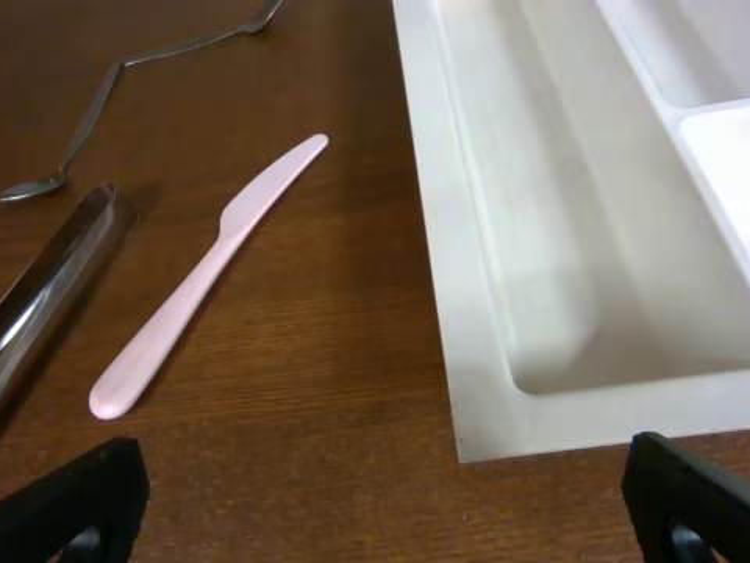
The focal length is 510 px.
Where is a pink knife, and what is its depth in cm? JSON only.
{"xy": [128, 374], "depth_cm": 21.8}
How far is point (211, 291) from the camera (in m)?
0.239
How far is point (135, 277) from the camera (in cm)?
25.2
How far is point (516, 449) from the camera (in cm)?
14.3
